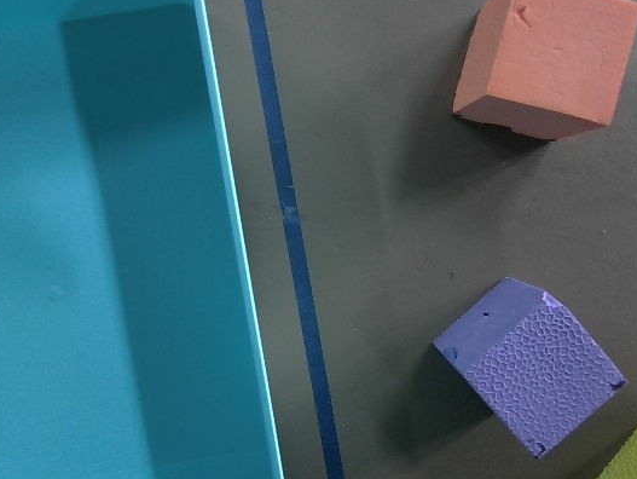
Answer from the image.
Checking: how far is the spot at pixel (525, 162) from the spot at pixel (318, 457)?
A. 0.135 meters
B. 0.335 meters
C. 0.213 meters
C
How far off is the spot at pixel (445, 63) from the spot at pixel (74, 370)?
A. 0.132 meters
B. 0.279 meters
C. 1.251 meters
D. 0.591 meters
B
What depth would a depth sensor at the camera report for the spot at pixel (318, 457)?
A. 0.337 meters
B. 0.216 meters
A
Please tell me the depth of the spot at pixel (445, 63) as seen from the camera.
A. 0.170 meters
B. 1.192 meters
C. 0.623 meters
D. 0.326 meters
D
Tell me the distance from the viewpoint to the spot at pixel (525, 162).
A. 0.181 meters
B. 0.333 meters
B
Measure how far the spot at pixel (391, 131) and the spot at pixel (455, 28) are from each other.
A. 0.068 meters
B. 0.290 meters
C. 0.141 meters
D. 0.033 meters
A
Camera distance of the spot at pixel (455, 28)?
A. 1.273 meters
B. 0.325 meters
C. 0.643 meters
B
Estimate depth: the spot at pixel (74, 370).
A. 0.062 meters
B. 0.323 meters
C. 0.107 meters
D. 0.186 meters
B
